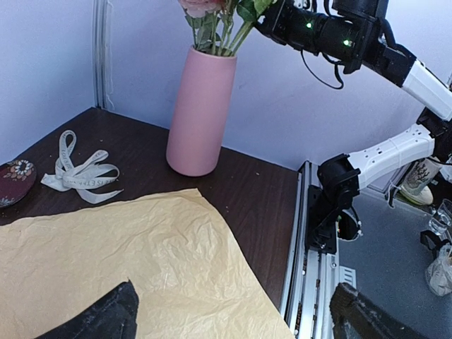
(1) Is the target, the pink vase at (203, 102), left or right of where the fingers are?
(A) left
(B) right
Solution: A
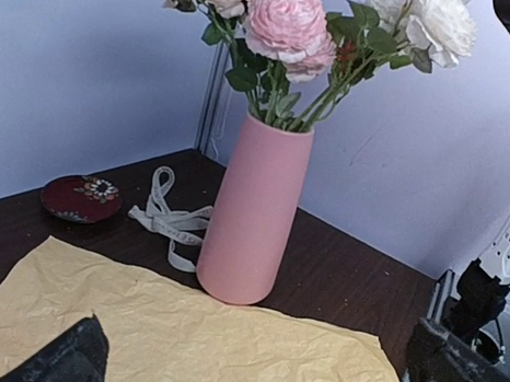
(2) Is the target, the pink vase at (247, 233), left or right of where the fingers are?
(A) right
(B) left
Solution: B
